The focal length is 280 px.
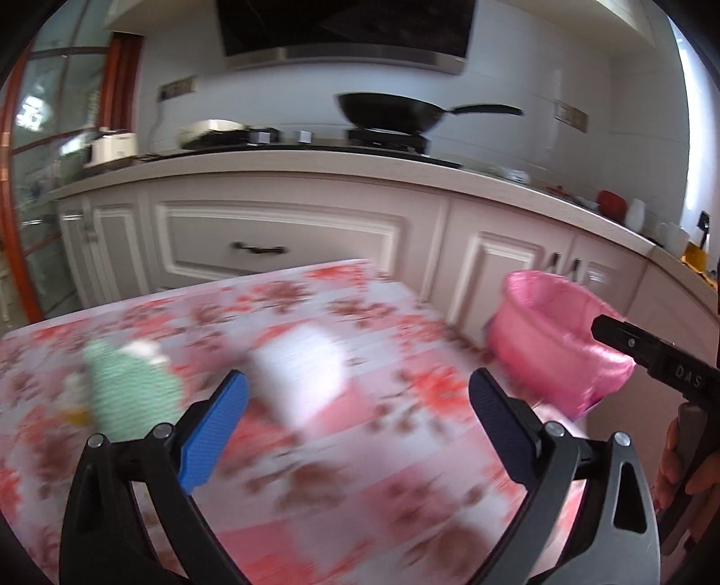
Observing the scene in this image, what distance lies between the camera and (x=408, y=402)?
0.255 m

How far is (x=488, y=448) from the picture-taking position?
0.208 metres

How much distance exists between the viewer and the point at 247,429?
0.676 feet

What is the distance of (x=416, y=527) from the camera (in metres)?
0.146

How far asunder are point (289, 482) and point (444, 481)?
0.123 metres

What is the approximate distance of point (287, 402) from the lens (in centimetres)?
20.1

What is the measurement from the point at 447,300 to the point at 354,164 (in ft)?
1.097

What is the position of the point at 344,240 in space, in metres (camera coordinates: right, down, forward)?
(-0.027, -0.108, 0.537)

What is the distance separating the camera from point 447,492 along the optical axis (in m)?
0.172

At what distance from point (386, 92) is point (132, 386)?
1090mm

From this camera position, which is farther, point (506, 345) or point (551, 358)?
point (506, 345)

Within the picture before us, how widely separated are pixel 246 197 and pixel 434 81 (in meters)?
0.812

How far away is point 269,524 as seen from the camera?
138mm

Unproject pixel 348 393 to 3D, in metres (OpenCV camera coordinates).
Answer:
(-0.010, 0.095, 0.257)

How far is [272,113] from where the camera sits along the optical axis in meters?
0.896

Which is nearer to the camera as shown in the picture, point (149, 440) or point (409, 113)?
point (149, 440)

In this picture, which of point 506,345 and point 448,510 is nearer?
point 448,510
